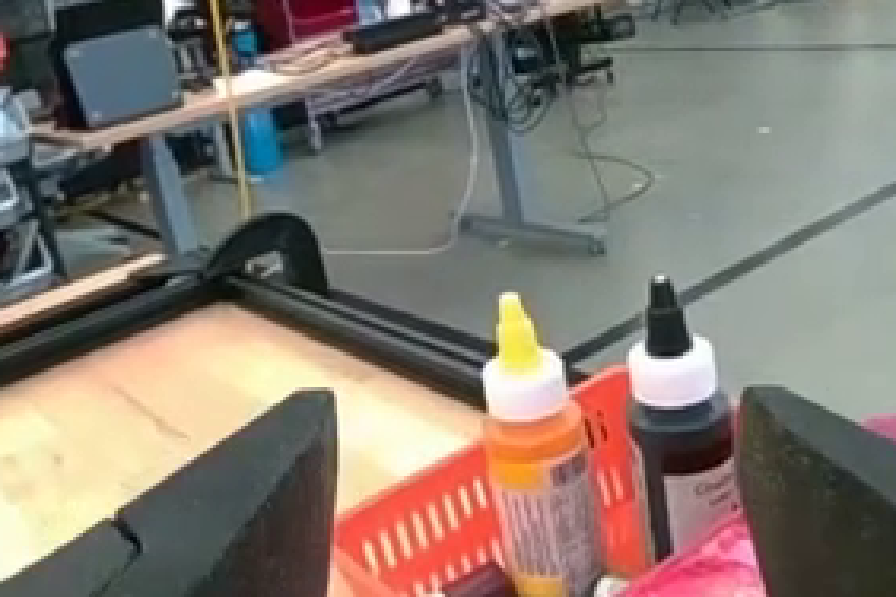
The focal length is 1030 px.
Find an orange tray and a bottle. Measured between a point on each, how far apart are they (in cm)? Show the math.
Orange tray: pixel (417, 535), depth ≈ 36.5 cm
Bottle: pixel (538, 442), depth ≈ 33.6 cm
Offset across the image ≈ 5.5 cm
Depth offset = 36.5 - 33.6 = 2.9 cm
Distance = sqrt(offset across the image^2 + depth offset^2) = sqrt(5.5^2 + 2.9^2) = 6.2 cm
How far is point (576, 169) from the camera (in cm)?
404.5
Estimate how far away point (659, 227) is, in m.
3.28
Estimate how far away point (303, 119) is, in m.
5.45
